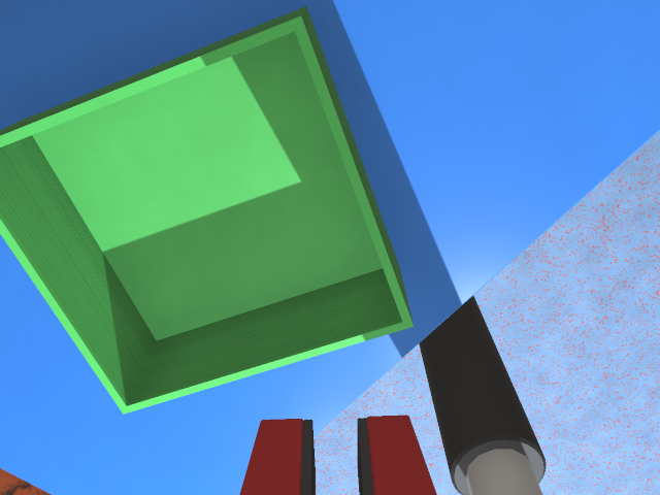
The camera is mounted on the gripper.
- additional distance the surface at (517, 332) beyond the bin seen at (203, 218): 0.801 m
- the surface at (136, 227) depth: 0.451 m
- sensor-to-surface at (364, 192) distance: 0.351 m
- the surface at (98, 258) distance from lens: 0.451 m
- the surface at (602, 399) camera depth: 1.331 m
- closer one (the surface at (424, 98), the surface at (560, 316)): the surface at (424, 98)
